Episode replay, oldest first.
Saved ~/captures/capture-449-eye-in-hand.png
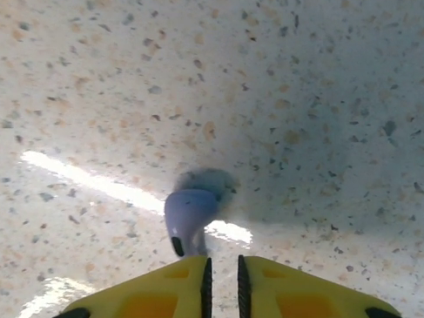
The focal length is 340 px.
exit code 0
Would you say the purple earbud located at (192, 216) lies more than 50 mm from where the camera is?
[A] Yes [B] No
[A] Yes
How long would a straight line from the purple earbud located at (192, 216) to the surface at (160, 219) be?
16 mm
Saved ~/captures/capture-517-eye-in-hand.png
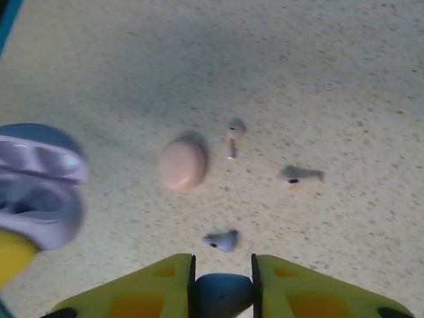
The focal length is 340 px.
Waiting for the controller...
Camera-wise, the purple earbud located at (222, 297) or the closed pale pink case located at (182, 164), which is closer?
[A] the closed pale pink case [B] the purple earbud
[B] the purple earbud
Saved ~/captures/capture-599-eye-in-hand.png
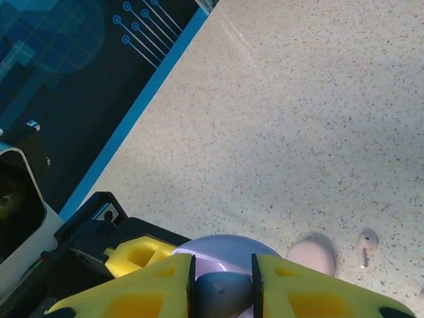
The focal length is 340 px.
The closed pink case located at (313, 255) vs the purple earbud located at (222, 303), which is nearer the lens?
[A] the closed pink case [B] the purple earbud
[B] the purple earbud
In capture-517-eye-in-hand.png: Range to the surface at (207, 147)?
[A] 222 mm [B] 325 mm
[B] 325 mm
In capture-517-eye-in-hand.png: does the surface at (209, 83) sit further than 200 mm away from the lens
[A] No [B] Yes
[B] Yes
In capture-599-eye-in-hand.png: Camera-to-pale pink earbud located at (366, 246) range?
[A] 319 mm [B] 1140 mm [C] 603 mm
[A] 319 mm
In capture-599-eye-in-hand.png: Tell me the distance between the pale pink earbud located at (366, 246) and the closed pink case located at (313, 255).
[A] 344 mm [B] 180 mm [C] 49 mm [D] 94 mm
[C] 49 mm
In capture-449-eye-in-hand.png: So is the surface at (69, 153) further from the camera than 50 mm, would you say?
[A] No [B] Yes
[B] Yes
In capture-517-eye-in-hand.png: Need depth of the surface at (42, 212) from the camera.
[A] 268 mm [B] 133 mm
[B] 133 mm
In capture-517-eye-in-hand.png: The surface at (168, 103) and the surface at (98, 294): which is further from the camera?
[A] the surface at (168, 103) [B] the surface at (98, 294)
[A] the surface at (168, 103)
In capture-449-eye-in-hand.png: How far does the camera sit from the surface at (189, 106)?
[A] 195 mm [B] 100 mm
[B] 100 mm
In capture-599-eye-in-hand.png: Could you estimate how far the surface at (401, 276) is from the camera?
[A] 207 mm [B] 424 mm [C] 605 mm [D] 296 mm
[D] 296 mm
